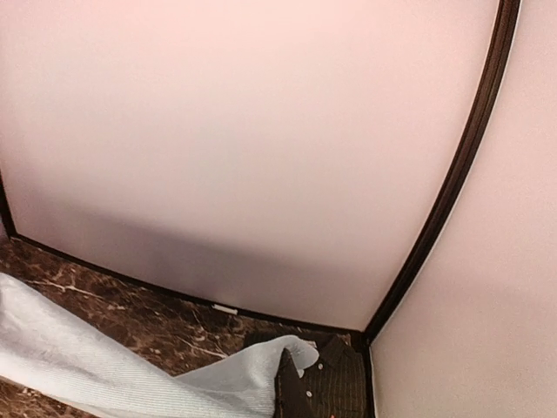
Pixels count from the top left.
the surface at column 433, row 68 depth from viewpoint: 432 millimetres
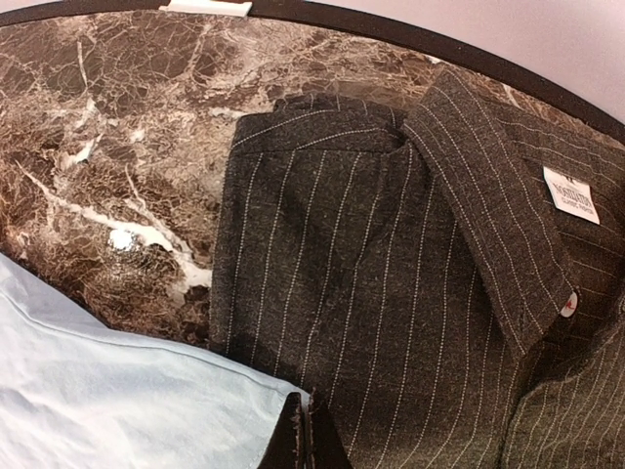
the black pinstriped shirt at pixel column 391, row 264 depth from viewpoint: 117 millimetres
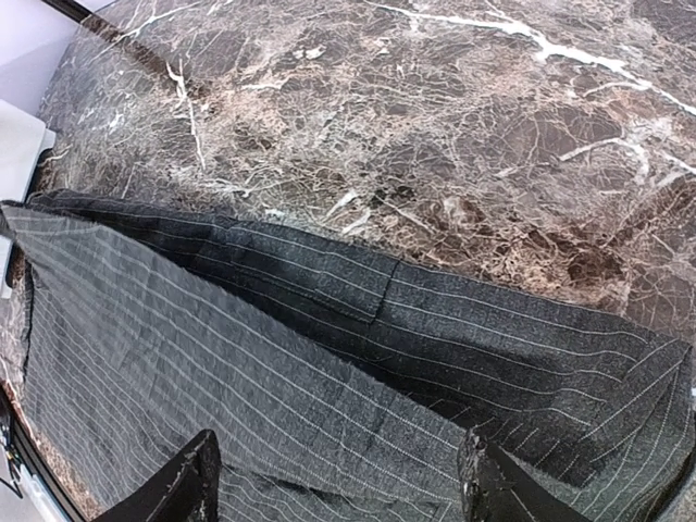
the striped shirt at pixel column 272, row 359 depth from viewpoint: 188 millimetres
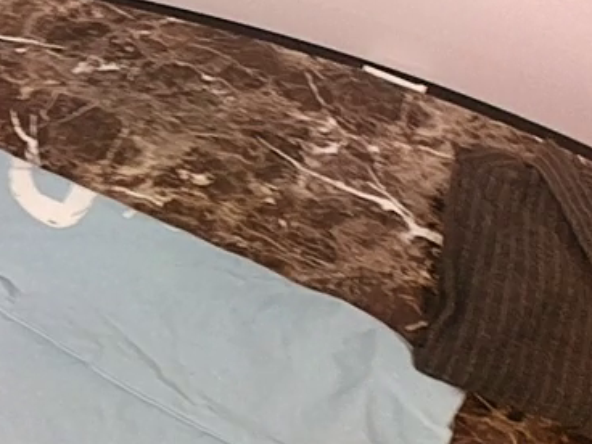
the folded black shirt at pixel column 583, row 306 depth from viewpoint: 355 millimetres
